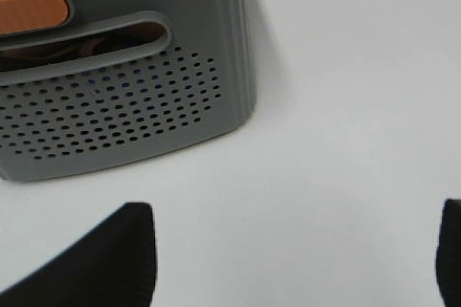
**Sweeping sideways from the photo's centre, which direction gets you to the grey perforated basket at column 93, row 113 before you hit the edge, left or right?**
left

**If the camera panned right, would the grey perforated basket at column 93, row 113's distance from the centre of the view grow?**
yes

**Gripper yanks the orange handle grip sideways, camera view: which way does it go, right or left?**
right

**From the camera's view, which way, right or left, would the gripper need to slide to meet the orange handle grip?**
left

